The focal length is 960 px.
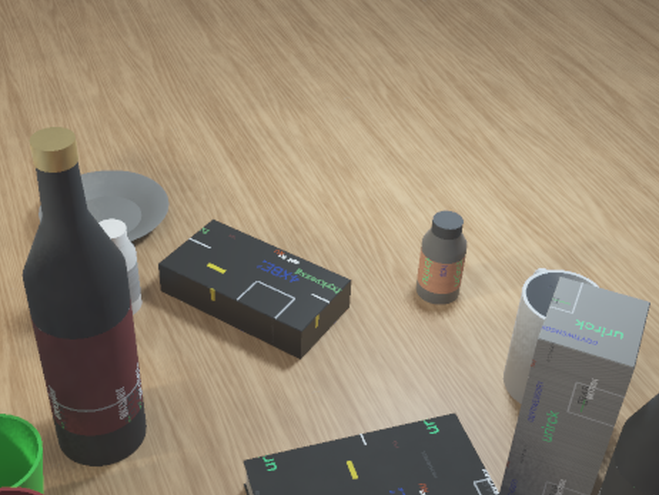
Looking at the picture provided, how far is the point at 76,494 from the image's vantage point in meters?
0.781

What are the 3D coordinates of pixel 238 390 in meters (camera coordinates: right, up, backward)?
(-0.083, -0.131, -0.877)

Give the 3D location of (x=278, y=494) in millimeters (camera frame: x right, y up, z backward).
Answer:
(-40, -194, -752)

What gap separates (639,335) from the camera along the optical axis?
677mm

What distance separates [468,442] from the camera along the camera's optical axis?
80.0cm

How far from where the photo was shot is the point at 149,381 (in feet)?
2.889

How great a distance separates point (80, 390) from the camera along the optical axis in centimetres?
74.4

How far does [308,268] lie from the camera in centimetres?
95.5

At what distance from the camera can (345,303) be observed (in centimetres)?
95.5

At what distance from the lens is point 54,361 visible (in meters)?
0.729

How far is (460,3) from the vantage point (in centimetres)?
153.2
